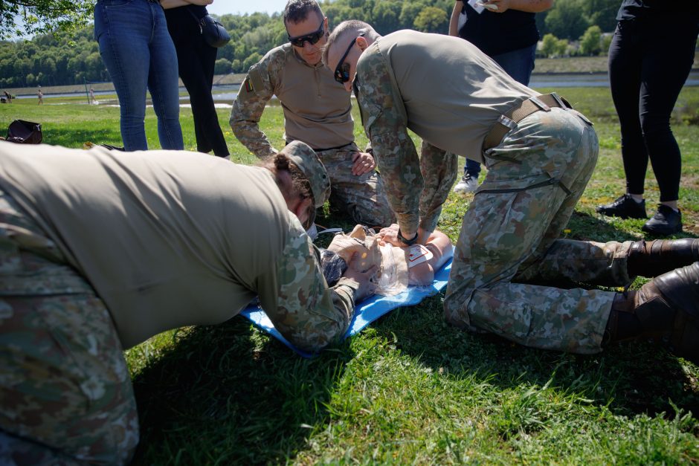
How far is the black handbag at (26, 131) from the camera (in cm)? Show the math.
Edge pixels: (7, 129), (42, 136)
Physical size ≈ 26.0 cm
Size in the image = √((42 - 7)² + (136 - 129)²) = 36 px
Focal length ≈ 450 px
Distance from the camera = focal length · physical size / size in the image = 450 · 26.0 / 36 = 325.0 cm
